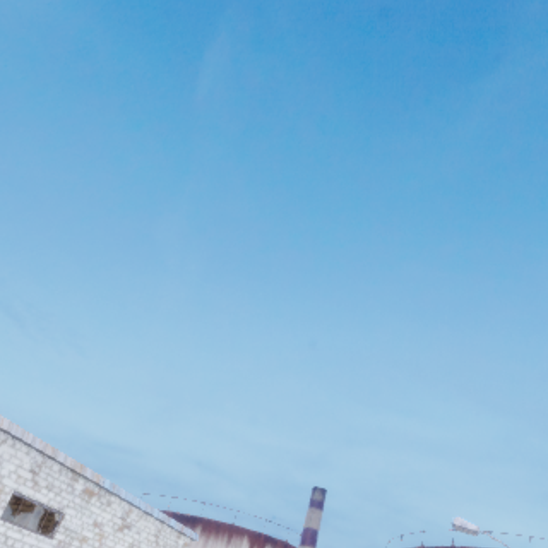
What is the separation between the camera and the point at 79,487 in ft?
77.7

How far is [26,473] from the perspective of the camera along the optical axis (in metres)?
21.4

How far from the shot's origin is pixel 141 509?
88.1 ft

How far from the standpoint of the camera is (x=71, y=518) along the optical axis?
2314cm

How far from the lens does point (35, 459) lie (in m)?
21.8

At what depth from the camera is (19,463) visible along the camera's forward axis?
21.2 metres

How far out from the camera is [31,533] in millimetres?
21393
